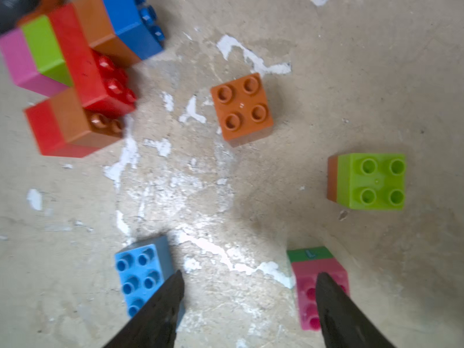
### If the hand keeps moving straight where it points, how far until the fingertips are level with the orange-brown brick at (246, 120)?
Still 56 mm.

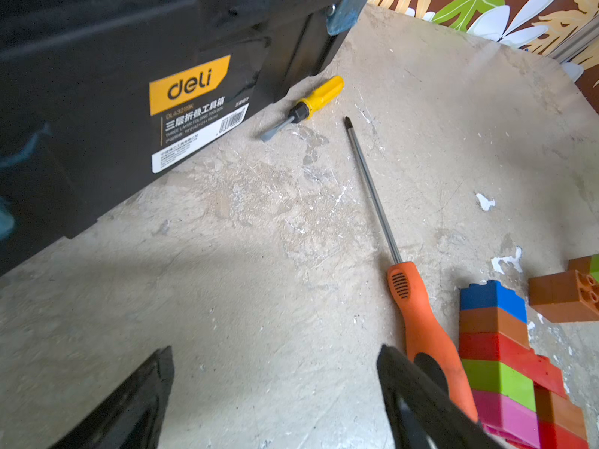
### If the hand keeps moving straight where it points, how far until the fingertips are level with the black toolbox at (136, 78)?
Still 46 mm.

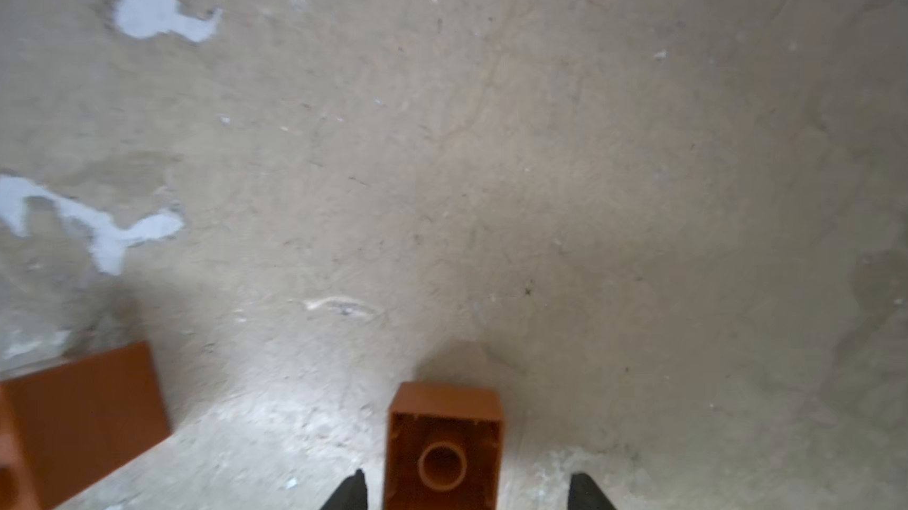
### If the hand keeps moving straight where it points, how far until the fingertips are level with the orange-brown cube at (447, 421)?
Still 17 mm.

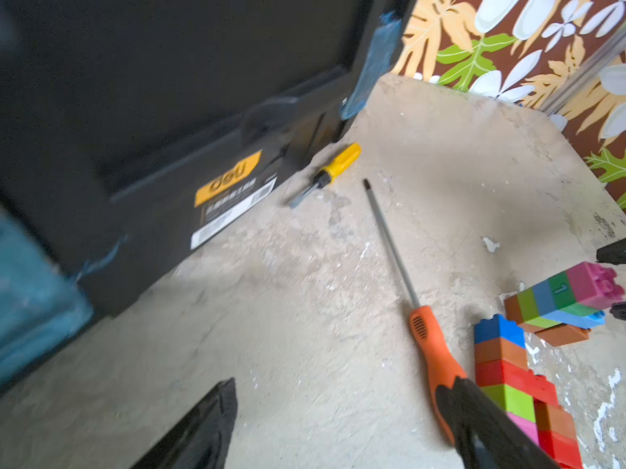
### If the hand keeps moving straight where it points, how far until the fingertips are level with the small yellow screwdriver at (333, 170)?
Still 224 mm.

